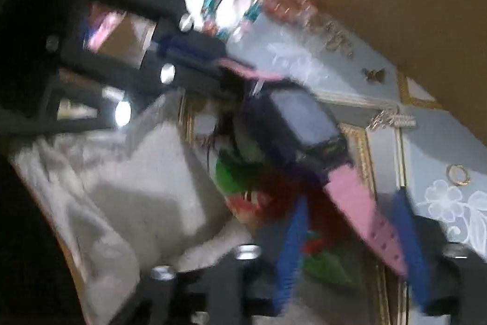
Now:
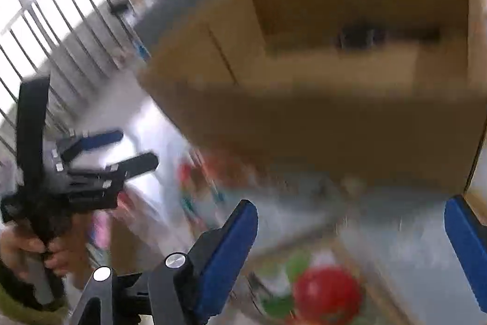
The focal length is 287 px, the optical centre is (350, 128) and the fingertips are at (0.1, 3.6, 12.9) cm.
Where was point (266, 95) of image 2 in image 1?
out of view
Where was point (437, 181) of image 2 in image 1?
out of view
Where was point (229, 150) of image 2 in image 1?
out of view
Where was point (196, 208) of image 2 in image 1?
[216, 13]
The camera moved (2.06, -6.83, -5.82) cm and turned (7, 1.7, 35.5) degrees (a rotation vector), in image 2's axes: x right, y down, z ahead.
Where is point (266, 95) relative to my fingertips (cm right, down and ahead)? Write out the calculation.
Match in image 1: out of view, so can't triangulate
Depth by eye ~ 17.2 cm
Right of the camera ~ -5.2 cm
Down from the camera ~ -2.1 cm
Offset = (right, down, depth) - fingertips = (-5.2, -2.1, 17.2) - (0.1, 3.6, 12.9) = (-5.3, -5.7, 4.3) cm
Would closing now pinch that exact spot? no
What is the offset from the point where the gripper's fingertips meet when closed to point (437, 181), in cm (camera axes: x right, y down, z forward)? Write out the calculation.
Match in image 1: out of view, so can't triangulate
Depth by eye ~ 20.7 cm
Right of the camera ~ 6.6 cm
Down from the camera ~ 4.0 cm
Offset = (right, down, depth) - fingertips = (6.6, 4.0, 20.7) - (0.1, 3.6, 12.9) = (6.5, 0.4, 7.8) cm
Would closing now pinch that exact spot? no
